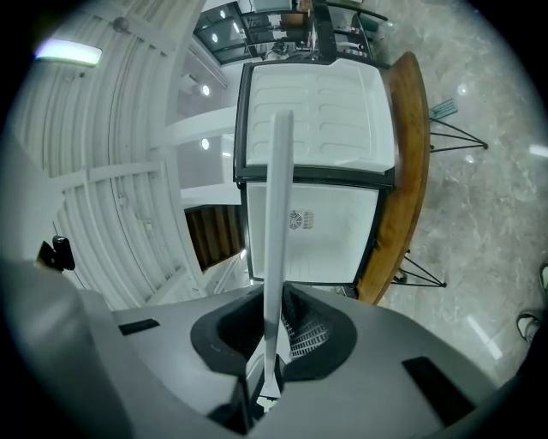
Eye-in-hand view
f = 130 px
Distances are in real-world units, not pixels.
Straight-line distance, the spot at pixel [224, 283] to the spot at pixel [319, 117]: three hundred sixty-one centimetres.
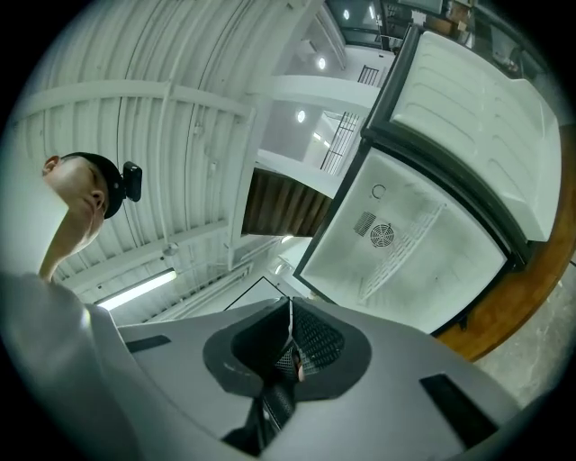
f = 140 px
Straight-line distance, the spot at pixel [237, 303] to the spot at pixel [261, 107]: two hundred forty-three centimetres.
